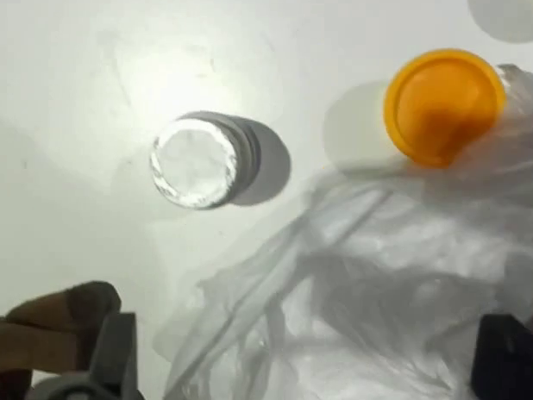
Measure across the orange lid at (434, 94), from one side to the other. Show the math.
Real size: about 4.4 cm
Edge pixels: (408, 64), (473, 139)
Size in the image = sqrt((473 - 408)^2 + (139 - 64)^2) = 99 px
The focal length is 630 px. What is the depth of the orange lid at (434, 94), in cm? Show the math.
Depth = focal length * real size / size in the image = 630 * 4.4 / 99 = 28.0 cm
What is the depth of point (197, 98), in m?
0.356
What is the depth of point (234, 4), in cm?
34.4
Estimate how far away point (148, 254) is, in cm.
37.9
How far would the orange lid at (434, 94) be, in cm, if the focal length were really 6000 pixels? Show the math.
Depth = focal length * real size / size in the image = 6000 * 4.4 / 99 = 266.7 cm
